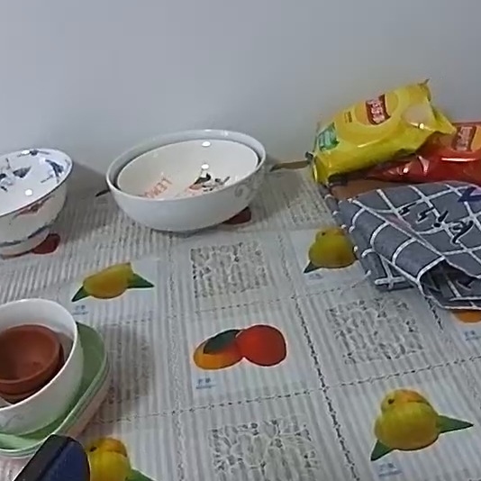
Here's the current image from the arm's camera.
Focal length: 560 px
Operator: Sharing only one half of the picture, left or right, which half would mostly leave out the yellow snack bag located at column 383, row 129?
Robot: Left
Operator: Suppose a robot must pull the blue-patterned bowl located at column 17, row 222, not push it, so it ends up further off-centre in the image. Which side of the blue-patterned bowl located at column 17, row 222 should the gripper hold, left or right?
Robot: Left
